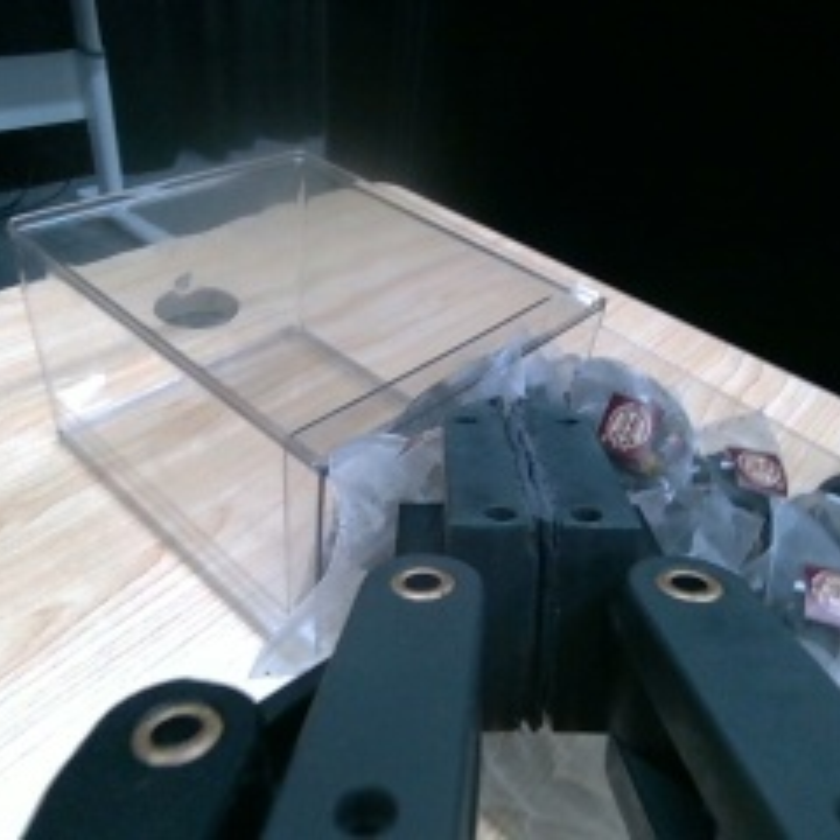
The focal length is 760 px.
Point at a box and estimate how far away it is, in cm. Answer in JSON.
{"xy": [260, 306], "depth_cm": 42.3}
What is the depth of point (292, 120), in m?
2.315
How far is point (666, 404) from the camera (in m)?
0.270
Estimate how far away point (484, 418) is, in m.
0.119
